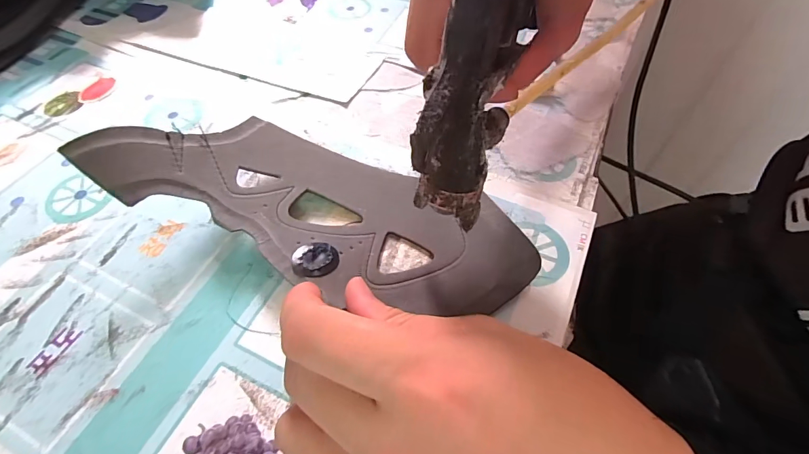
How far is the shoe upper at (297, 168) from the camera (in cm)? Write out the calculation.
Edges: (70, 140), (519, 292)
Real span ≈ 25.6 cm
Span in the image = √((519 - 70)² + (292 - 140)²) = 474 px
Focal length ≈ 400 px
Depth = focal length · real span / span in the image = 400 · 25.6 / 474 = 21.6 cm
